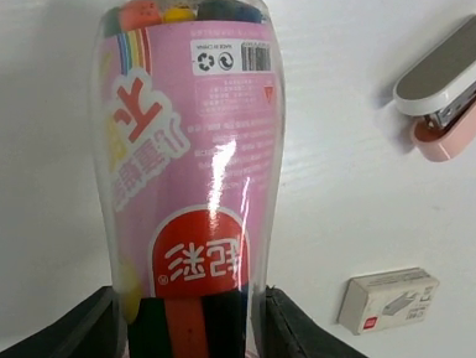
What's the z-distance of the white eraser block from the camera, in centimeters? No need to be exact. Don't use digits. twenty-seven centimetres
Please work out how wide the white eraser block is. I need it in centimeters. No need to be exact. Don't use digits. three centimetres
